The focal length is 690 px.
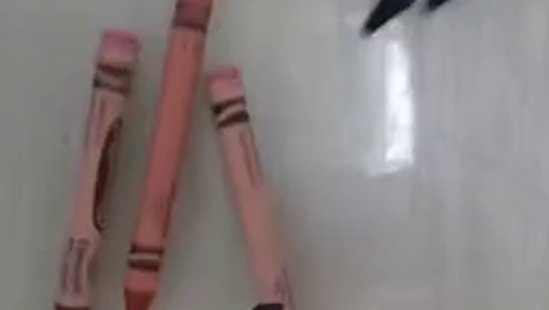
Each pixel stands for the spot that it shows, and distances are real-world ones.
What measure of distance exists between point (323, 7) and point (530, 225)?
102mm

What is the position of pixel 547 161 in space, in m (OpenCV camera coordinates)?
(0.095, 0.002, 0.232)

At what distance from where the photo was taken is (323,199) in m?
0.227

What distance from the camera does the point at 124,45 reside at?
222 millimetres

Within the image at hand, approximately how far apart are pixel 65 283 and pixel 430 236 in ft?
0.391

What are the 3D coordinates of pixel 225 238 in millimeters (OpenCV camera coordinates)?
(-15, 27, 225)

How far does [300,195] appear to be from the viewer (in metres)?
0.227

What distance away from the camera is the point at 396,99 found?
0.752 feet

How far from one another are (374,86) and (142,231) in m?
0.088

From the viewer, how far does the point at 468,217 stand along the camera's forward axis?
0.230 m

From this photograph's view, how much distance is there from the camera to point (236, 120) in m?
0.222

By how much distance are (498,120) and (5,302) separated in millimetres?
171

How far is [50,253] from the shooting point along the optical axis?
22.1 centimetres

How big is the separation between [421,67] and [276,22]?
50mm

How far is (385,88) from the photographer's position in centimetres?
22.9

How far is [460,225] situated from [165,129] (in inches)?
4.01

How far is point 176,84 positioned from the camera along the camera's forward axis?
218 mm

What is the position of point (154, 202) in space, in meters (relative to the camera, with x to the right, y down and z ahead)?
(-0.036, 0.015, 0.216)
